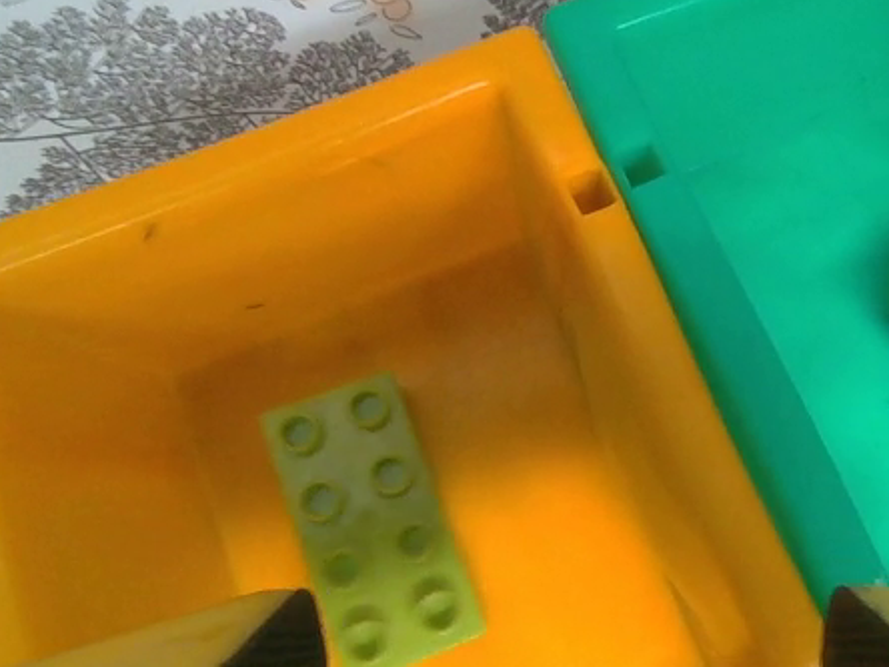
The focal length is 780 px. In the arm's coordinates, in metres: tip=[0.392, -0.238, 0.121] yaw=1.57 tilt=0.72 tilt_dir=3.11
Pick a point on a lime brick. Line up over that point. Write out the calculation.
Lime brick: pixel (375, 519)
Going straight down, the gripper lands at: (558, 589)
Offset right in the picture ≈ -0.041 m
Offset up in the picture ≈ 0.017 m
Picture right, in the arm's axes = (cos(yaw), sin(yaw)) = (cos(1.57), sin(1.57)) = (0.001, 1.000)
Picture up, in the arm's axes = (-sin(yaw), cos(yaw)) = (-1.000, 0.001)
Move = offset right · picture right + offset up · picture up = -0.041 · (0.001, 1.000) + 0.017 · (-1.000, 0.001) = (-0.017, -0.041) m
Goal = tip + move = (0.392, -0.238) + (-0.017, -0.041) = (0.375, -0.279) m
Length of the move = √((-0.017)² + (-0.041)²) = 0.044 m
Lined up already (within 0.02 m)? 0.044 ≥ 0.02, so no
